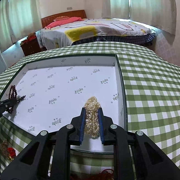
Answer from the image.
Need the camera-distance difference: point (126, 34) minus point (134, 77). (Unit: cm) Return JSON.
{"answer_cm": 44.7}
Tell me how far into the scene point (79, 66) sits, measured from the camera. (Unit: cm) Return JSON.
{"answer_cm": 23.5}
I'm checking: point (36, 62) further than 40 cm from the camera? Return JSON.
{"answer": false}
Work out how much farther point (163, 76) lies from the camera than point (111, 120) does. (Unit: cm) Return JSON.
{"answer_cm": 9.6}
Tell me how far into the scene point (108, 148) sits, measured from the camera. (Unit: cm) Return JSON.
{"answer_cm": 10.0}
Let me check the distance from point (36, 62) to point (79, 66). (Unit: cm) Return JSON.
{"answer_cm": 16.4}
